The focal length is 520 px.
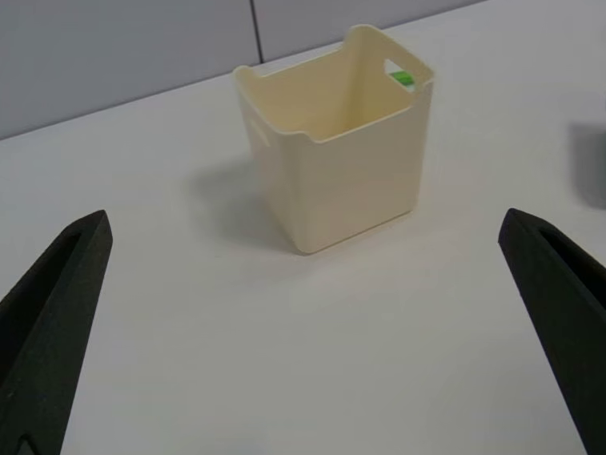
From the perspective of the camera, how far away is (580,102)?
0.512 meters

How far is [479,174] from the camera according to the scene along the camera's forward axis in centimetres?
45.8

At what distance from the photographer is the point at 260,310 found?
0.382 meters

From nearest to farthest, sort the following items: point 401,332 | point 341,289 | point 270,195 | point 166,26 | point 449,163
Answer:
point 401,332, point 341,289, point 270,195, point 449,163, point 166,26

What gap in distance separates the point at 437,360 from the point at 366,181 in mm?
133

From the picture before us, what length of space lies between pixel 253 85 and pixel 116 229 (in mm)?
184

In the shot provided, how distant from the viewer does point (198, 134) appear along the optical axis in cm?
54.7

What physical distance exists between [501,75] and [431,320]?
0.320 m

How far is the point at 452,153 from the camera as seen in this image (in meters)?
0.481

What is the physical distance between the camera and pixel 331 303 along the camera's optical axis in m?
0.380

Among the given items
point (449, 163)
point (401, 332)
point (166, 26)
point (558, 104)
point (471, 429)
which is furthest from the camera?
point (166, 26)

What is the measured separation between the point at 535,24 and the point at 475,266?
38.0 cm

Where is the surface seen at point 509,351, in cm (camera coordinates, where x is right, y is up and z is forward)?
(13.3, -8.0, 33.8)

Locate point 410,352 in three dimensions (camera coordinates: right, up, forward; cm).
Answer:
(7.1, -8.4, 34.5)

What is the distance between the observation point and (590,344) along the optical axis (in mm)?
90

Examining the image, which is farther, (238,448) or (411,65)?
(411,65)

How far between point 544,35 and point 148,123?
456mm

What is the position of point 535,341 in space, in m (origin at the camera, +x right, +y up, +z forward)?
(0.151, -0.075, 0.341)

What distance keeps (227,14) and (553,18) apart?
38.1cm

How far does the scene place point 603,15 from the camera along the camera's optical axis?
0.620m

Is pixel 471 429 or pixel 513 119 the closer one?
pixel 471 429

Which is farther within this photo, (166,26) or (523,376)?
(166,26)

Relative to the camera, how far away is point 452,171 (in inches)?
18.33
